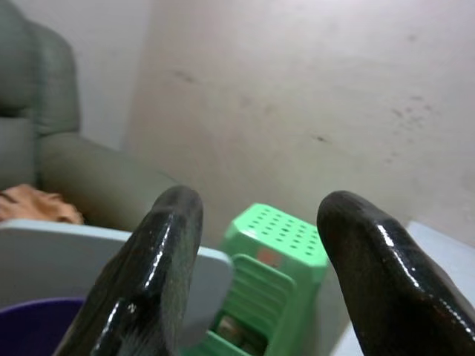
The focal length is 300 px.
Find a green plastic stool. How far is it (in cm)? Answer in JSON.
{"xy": [276, 250], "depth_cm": 73.1}
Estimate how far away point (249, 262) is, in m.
0.758
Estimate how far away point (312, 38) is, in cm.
97.6
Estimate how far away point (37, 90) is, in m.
0.925
